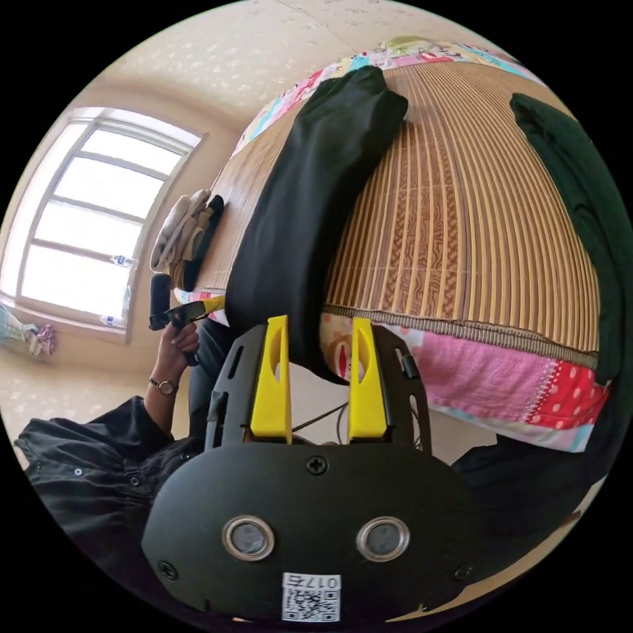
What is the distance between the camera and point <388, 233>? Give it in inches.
It's about 7.3 in away.
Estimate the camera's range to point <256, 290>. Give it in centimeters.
28.5 cm or so.
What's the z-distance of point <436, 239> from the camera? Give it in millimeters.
Maybe 148 mm.
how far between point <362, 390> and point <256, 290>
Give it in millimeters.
Close to 255 mm.
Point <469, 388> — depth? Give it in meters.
Roughly 0.122 m.
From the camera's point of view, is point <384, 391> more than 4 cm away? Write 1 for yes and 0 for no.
1
